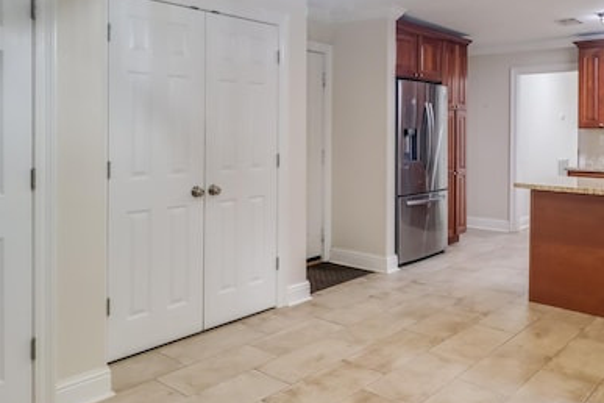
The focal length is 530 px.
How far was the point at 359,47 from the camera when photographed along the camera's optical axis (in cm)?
482

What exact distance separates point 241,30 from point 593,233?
281 centimetres

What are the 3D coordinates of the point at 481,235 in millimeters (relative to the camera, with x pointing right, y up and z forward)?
(2272, -421, 6469)

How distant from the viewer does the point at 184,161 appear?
327cm

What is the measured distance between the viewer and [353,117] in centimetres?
495

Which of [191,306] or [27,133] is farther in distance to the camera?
[191,306]

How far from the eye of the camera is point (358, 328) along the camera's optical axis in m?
3.47

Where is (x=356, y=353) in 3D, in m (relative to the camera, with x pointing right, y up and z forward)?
(0.33, -0.86, 3.09)

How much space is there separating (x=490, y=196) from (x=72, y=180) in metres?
5.48

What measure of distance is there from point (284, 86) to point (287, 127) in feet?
0.95

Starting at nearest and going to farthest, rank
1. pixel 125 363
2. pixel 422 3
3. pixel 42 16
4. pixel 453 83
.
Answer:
pixel 42 16 → pixel 125 363 → pixel 422 3 → pixel 453 83

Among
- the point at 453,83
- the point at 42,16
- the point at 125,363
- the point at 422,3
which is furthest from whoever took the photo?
the point at 453,83

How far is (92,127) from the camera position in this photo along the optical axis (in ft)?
8.62

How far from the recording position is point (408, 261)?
5078 mm

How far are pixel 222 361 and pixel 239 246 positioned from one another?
2.63ft

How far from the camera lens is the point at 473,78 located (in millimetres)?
6750

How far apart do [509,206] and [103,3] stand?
549cm

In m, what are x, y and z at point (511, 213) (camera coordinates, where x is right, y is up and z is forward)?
(2.72, -0.15, 6.59)

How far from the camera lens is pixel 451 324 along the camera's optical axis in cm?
348

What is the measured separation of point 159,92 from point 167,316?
1315 mm

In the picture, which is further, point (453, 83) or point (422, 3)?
point (453, 83)

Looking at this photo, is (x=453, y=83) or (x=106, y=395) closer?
(x=106, y=395)

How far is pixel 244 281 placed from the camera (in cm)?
368
